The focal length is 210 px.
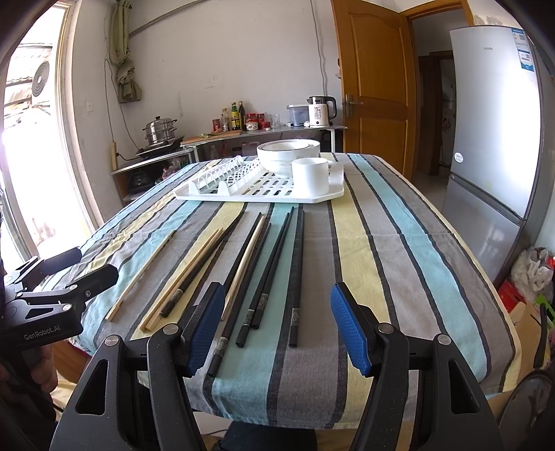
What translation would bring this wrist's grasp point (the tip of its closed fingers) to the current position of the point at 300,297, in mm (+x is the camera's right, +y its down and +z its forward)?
(24, 28, 80)

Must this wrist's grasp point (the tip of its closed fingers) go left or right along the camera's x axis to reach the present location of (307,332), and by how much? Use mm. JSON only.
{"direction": "right", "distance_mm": 26}

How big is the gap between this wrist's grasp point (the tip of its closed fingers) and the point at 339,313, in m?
0.044

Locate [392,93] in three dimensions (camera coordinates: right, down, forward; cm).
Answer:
(97.4, -116.6, 130.8)

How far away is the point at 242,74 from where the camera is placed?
145.3 centimetres

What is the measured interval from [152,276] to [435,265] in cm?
37.1

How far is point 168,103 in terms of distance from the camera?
149.0 cm

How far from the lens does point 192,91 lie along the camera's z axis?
1473 millimetres

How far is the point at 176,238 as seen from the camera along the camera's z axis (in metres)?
0.321

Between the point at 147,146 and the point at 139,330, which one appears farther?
the point at 147,146

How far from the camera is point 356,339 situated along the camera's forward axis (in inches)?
2.90

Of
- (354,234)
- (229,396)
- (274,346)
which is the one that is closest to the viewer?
(229,396)

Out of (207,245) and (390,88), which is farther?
(390,88)

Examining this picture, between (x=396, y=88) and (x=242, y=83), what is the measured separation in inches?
52.19

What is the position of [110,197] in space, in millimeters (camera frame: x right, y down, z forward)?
(-1295, -282, 1288)

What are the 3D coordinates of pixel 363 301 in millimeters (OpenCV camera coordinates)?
(88, 69, 194)

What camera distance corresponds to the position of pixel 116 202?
1.371 meters

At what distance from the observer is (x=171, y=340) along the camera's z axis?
66 mm

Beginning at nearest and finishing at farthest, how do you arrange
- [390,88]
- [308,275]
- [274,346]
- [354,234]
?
1. [274,346]
2. [308,275]
3. [354,234]
4. [390,88]

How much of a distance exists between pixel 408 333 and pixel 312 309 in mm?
98

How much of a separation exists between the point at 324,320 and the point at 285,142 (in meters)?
0.488

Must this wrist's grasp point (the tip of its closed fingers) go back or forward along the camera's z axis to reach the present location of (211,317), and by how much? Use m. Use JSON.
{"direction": "back", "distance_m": 0.037}

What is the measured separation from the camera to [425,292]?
0.615 feet

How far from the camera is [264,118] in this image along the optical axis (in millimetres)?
1670

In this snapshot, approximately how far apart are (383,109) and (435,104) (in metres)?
1.784

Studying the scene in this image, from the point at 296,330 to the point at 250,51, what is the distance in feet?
6.686
